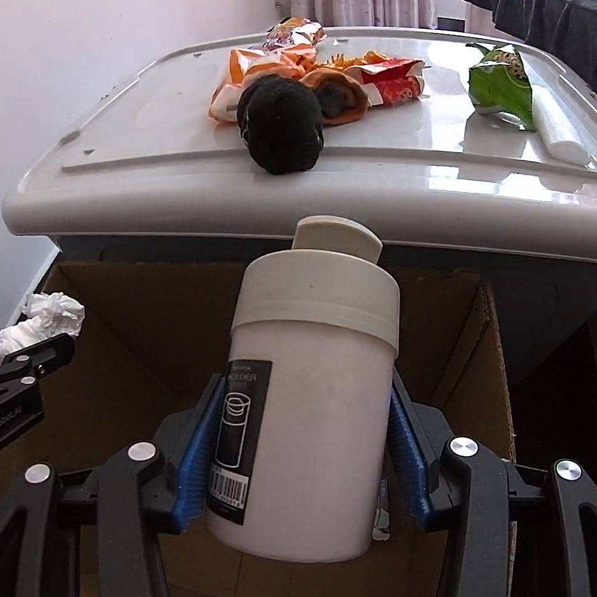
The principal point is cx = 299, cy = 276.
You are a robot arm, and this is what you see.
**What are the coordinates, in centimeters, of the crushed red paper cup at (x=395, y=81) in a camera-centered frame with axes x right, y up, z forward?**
(7.6, 17.4, 26.7)

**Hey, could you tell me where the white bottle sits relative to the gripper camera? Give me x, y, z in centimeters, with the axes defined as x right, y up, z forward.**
(-0.1, -3.9, 8.0)

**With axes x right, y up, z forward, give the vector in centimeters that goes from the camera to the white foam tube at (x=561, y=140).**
(18.3, 10.6, 19.9)

